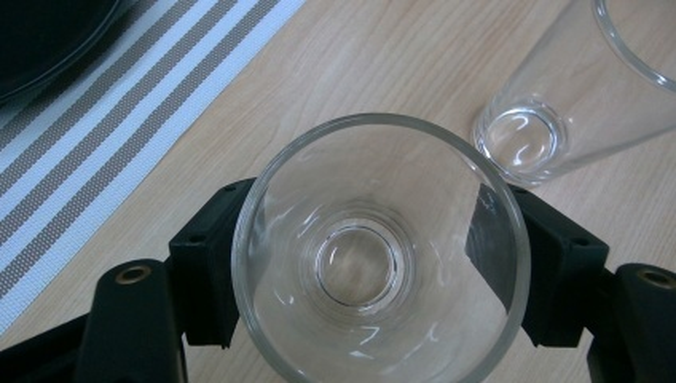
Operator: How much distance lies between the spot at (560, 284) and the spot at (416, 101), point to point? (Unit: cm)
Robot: 16
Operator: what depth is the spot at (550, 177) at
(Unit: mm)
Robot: 185
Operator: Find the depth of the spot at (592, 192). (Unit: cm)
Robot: 20
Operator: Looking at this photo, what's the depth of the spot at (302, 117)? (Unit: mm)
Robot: 215
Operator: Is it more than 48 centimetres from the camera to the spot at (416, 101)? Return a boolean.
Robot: False
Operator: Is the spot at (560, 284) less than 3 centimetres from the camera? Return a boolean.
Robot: False
